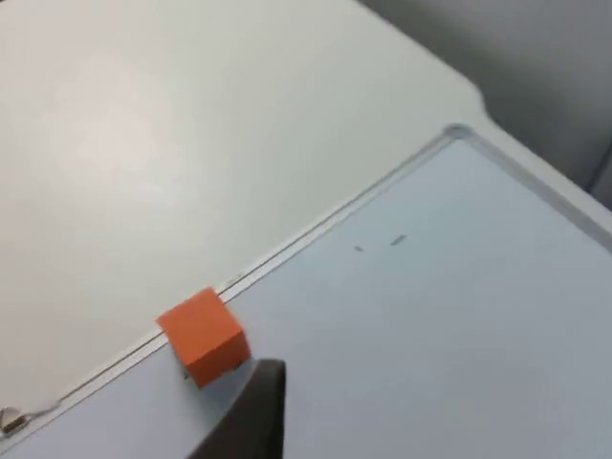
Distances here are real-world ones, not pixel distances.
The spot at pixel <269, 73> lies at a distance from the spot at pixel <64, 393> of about 16.1 inches.
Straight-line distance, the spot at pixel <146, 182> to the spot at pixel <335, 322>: 9.6 inches.
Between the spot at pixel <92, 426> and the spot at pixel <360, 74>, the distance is 18.3 inches.
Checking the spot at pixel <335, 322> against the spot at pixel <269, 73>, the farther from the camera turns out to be the spot at pixel <269, 73>.
